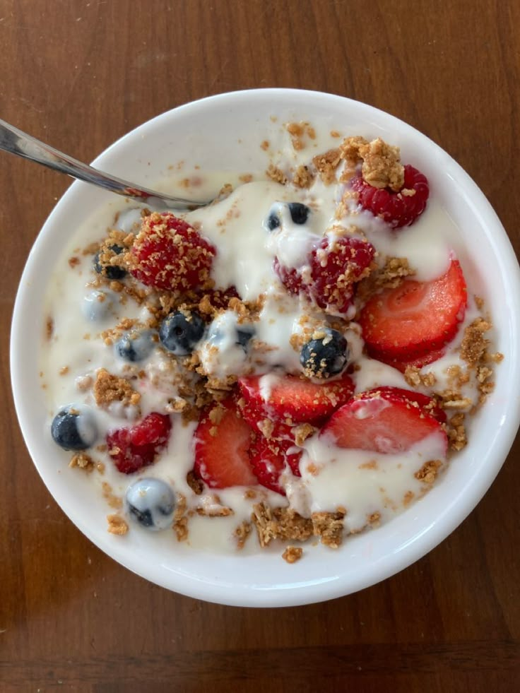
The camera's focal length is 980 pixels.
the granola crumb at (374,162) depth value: 28.2 centimeters
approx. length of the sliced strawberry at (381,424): 3.3 centimeters
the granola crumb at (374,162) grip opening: 1.2 centimeters
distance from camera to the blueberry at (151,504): 28.8 centimeters
